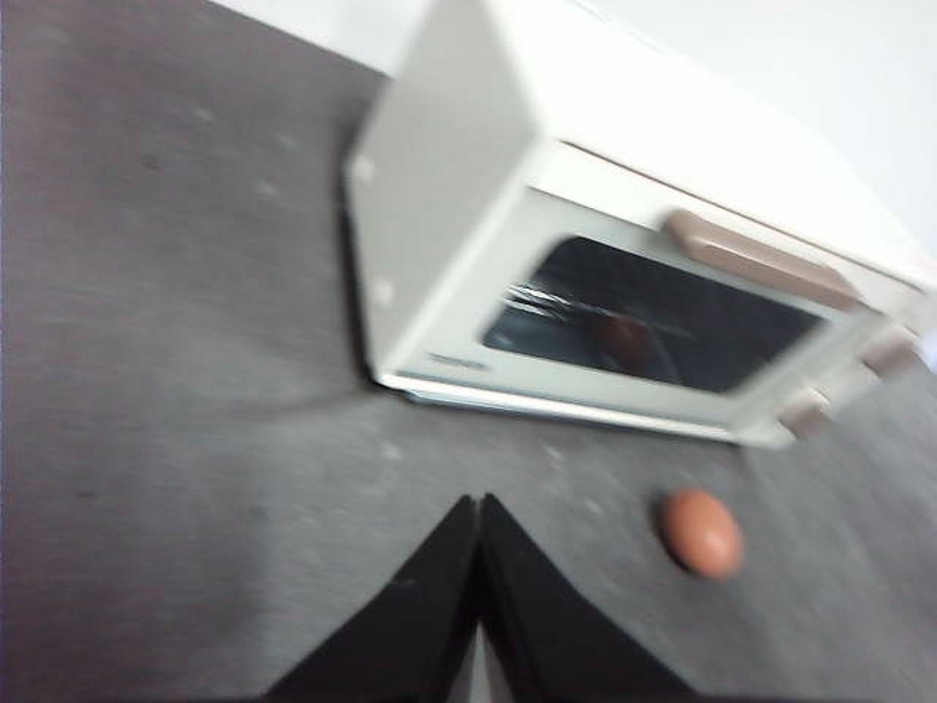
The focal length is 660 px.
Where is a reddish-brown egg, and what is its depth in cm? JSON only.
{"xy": [700, 527], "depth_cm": 43.9}
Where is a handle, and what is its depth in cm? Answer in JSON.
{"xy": [707, 242], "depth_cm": 30.4}
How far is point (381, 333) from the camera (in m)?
0.37
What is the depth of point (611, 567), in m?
0.41
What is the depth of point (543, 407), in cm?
43.3
